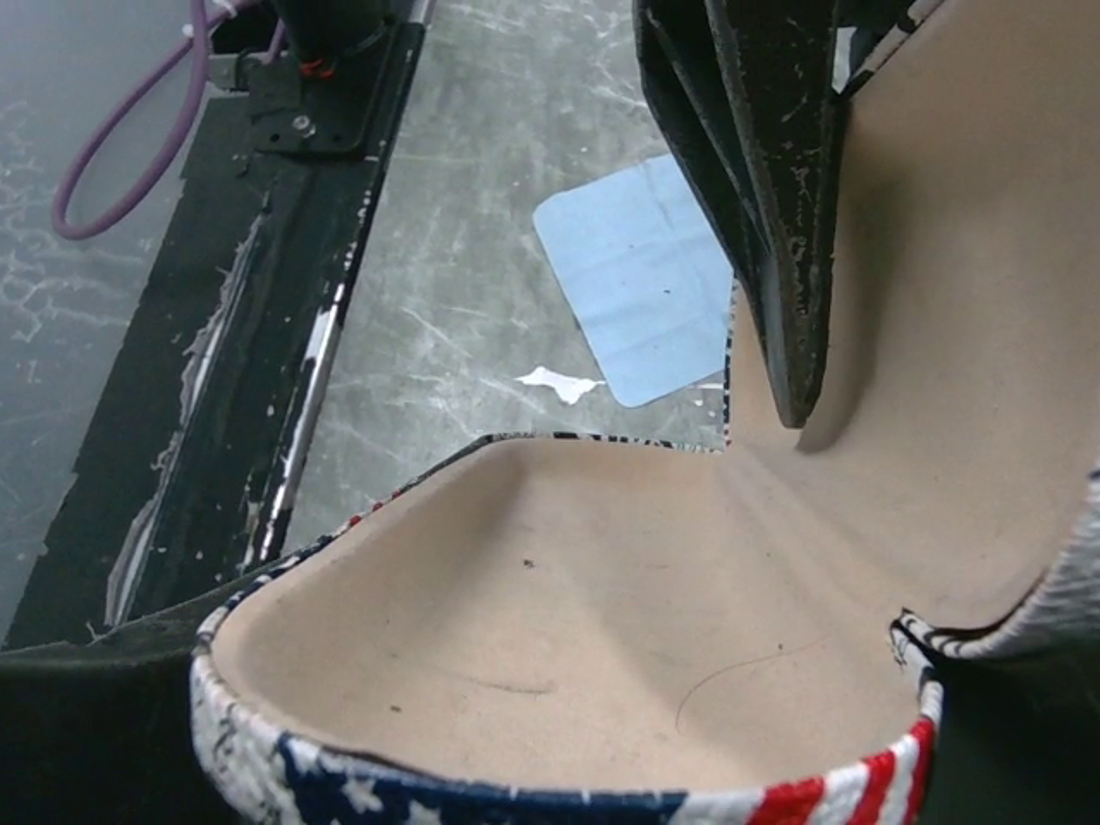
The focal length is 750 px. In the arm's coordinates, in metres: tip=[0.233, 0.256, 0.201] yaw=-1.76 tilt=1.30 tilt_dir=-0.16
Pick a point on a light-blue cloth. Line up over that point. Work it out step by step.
Light-blue cloth: at (638, 258)
Spot straight below the gripper: (659, 634)
Gap right in the image ≈ -0.010 m
Gap up in the image ≈ 0.196 m
Image right, in the arm's axes = (cos(yaw), sin(yaw)) = (cos(-1.76), sin(-1.76)) = (-0.188, -0.982)
Image up, in the arm's axes = (-sin(yaw), cos(yaw)) = (0.982, -0.188)
Move = gap right · image right + gap up · image up = -0.010 · (-0.188, -0.982) + 0.196 · (0.982, -0.188) = (0.194, -0.027) m
Goal = tip + move = (0.233, 0.256) + (0.194, -0.027) = (0.427, 0.229) m
Distance to move = √(0.194² + (-0.027)²) = 0.196 m
Already lined up (within 0.02 m)? 0.196 ≥ 0.02, so no
